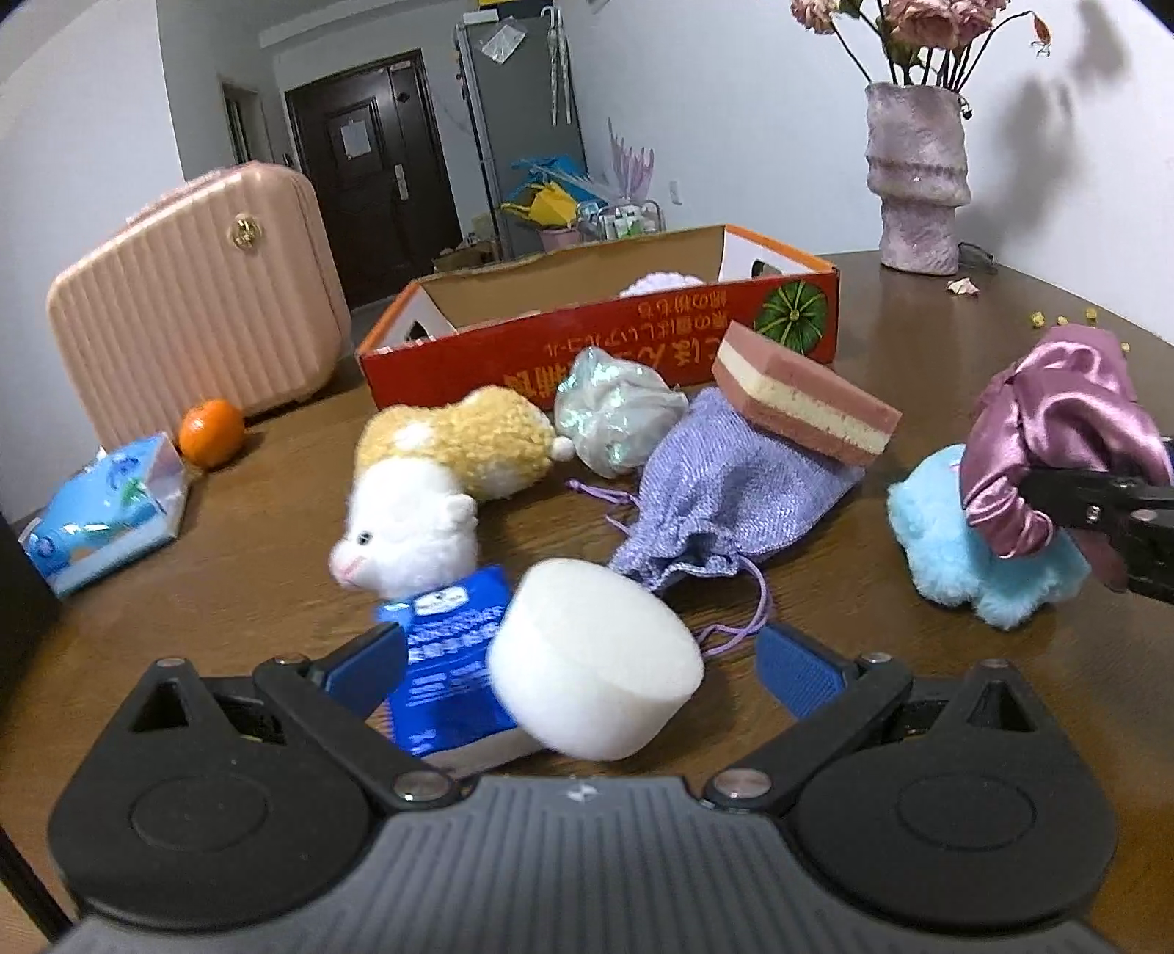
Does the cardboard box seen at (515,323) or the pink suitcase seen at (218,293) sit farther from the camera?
The pink suitcase is the farther one.
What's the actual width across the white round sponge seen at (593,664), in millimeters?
Something like 54 mm.
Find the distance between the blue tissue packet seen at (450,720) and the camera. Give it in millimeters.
Close to 154 mm.
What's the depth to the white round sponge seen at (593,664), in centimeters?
13.5 cm or so.
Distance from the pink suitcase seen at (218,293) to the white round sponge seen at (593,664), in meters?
Best guess: 0.469 m.
